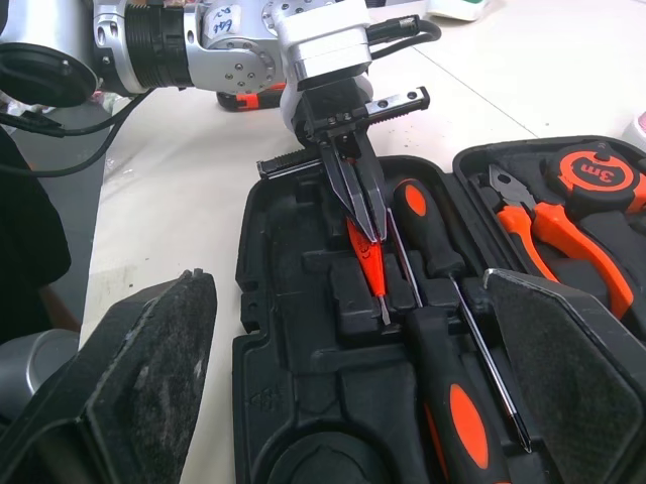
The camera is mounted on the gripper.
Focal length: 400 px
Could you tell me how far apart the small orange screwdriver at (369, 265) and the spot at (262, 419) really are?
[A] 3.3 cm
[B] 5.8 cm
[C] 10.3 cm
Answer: C
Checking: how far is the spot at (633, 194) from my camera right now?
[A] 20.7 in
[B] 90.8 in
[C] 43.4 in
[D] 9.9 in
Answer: D
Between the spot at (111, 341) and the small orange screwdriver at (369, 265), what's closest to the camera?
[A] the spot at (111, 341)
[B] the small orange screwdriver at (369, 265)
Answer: A
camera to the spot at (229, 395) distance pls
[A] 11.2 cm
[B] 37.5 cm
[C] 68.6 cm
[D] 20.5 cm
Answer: D
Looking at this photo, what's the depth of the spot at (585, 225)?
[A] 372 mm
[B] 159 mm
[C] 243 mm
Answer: C
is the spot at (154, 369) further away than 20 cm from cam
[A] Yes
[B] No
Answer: B
